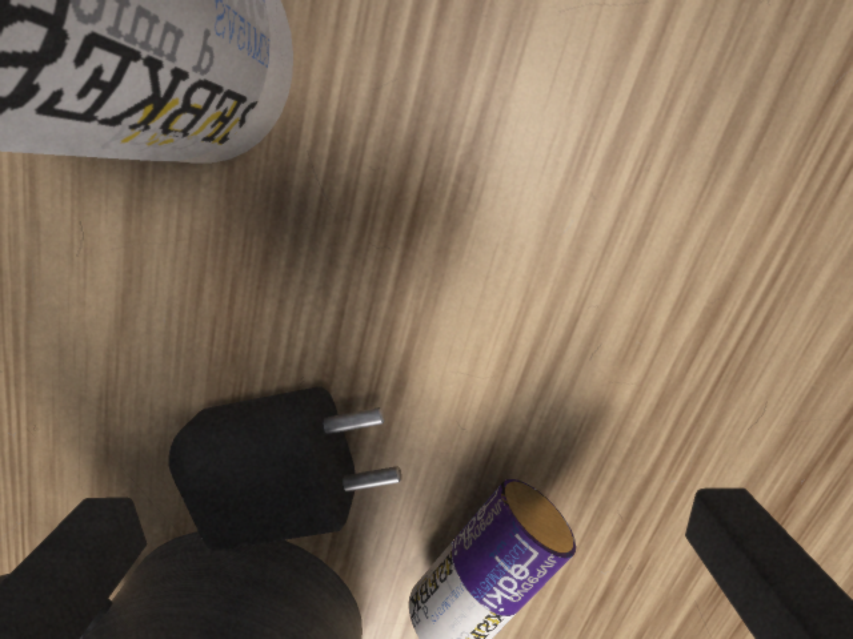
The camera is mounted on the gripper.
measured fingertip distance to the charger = 4.1 cm
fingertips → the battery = 4.6 cm
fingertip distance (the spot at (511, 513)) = 4.2 cm
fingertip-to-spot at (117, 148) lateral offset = 4.8 cm left
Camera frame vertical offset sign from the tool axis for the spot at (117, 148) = up
